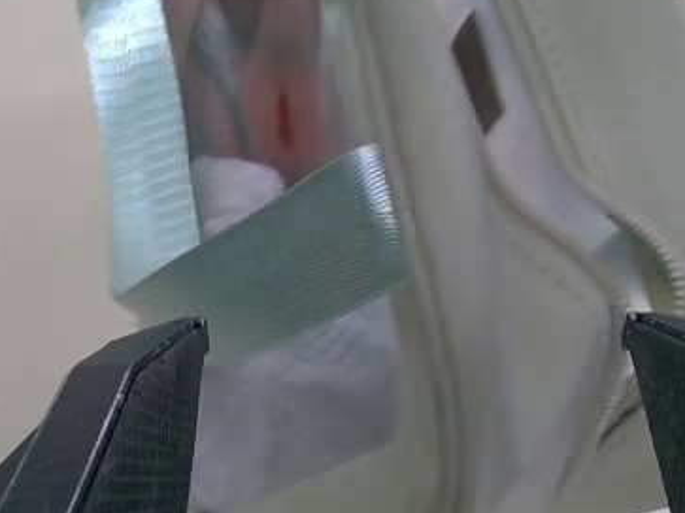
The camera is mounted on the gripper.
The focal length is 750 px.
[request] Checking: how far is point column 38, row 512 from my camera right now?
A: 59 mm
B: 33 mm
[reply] A: 59 mm
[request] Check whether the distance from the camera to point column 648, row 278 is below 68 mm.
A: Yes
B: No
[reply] B: No
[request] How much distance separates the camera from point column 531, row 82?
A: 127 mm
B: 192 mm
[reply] A: 127 mm
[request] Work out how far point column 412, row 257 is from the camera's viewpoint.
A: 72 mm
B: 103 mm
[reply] B: 103 mm
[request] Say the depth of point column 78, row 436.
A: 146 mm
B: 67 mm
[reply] B: 67 mm
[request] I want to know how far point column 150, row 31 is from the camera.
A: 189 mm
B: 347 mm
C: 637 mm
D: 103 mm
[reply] A: 189 mm
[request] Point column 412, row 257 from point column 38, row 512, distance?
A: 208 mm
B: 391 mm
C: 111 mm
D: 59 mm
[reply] D: 59 mm
